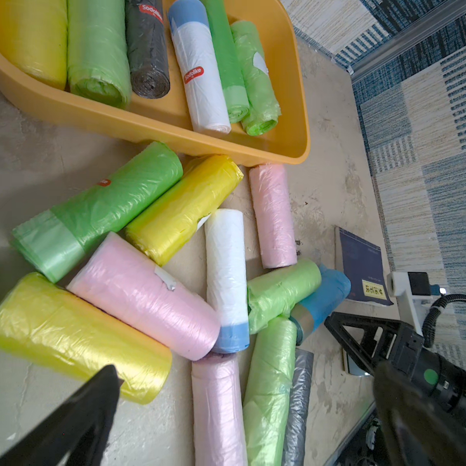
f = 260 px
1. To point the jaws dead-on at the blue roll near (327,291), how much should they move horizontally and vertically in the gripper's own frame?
4.7 inches right, 6.7 inches down
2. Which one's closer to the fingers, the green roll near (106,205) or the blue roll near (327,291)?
The green roll
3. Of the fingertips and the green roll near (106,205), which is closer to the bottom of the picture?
The fingertips
